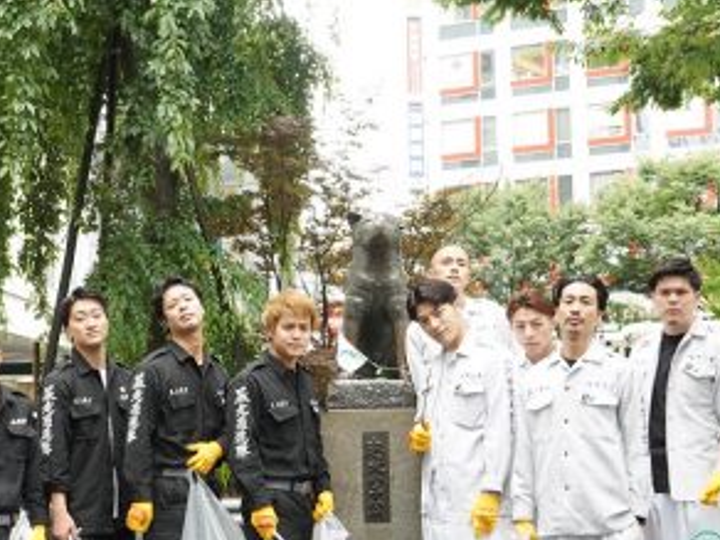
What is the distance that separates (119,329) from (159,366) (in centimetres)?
640

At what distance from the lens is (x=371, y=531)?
20.2 ft

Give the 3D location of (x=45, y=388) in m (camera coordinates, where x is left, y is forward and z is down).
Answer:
(1.53, 5.71, 0.58)

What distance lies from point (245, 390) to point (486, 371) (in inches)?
44.7

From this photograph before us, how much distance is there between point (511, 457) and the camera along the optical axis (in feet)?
17.7

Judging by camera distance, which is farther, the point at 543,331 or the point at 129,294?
the point at 129,294

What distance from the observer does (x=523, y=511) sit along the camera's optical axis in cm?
528

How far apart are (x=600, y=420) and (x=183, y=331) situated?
2041mm

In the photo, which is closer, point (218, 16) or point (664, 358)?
point (664, 358)

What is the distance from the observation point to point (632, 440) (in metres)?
5.56

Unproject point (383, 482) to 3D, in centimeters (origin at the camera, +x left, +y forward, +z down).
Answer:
(-12, 619, 111)

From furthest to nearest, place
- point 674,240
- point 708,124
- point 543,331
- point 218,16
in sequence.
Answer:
point 708,124
point 674,240
point 218,16
point 543,331

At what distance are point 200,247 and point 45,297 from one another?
2400mm

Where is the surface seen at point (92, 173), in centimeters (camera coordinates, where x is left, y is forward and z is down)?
(298, 1325, -107)

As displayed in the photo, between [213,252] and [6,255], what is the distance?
2308mm

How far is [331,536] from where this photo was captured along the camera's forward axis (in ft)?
18.3

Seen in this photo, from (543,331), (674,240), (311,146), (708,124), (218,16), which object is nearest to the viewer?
(543,331)

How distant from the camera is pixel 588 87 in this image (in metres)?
52.8

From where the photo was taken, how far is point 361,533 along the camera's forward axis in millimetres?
6141

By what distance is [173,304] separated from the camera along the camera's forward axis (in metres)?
5.77

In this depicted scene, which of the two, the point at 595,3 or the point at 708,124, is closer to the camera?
the point at 595,3

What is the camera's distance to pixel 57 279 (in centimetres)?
1397

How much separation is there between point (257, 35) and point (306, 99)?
92.3 inches
